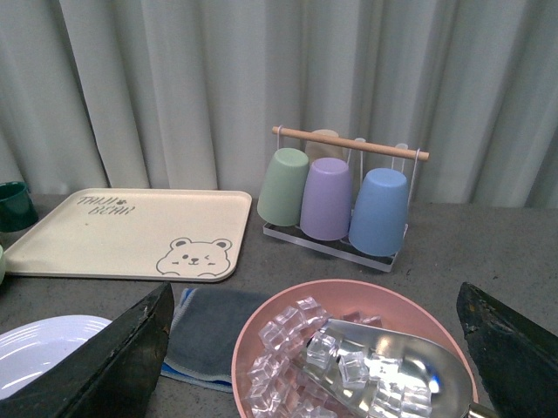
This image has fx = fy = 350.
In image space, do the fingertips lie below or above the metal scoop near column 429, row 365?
In the picture, the fingertips are above the metal scoop near column 429, row 365.
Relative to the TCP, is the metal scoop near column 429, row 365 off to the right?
Yes.
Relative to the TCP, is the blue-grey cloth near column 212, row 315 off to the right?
No.
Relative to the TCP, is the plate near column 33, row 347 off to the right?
No.
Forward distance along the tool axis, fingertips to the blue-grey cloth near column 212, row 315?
I'd say 244 millimetres.
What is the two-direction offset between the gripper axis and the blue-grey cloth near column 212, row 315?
It's 95 millimetres to the left and 268 millimetres down in the gripper's frame.
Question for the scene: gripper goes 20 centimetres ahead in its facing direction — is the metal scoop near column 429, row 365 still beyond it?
No.
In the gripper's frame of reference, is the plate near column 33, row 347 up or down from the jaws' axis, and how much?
The up/down offset of the plate near column 33, row 347 from the tool axis, in the gripper frame, is 259 millimetres down.
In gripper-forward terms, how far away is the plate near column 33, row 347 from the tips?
That'd be 185 millimetres.
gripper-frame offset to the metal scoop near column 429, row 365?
In the gripper's own frame, the offset from the fingertips to the metal scoop near column 429, row 365 is 120 millimetres to the right, 190 millimetres down and 114 millimetres forward.
